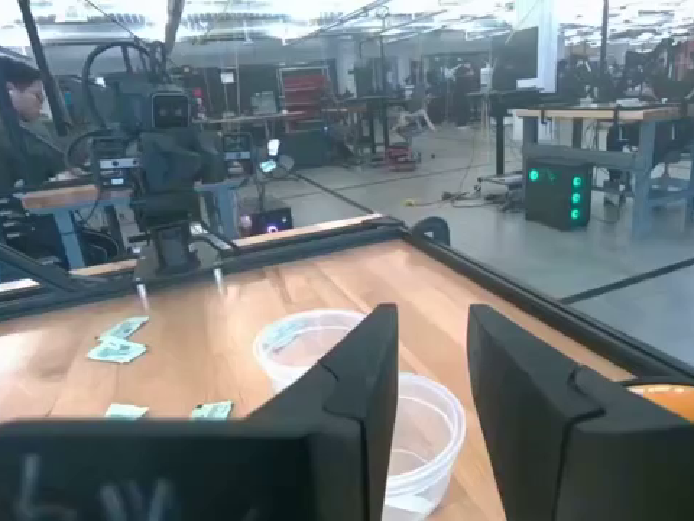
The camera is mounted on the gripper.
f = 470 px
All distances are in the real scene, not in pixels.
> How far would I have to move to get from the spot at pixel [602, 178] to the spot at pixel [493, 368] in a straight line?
4129mm
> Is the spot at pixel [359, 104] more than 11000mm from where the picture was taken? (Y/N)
N
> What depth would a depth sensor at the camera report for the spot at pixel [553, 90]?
3041mm
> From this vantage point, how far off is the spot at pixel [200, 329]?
582mm
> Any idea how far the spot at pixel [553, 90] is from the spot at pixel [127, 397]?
3301mm
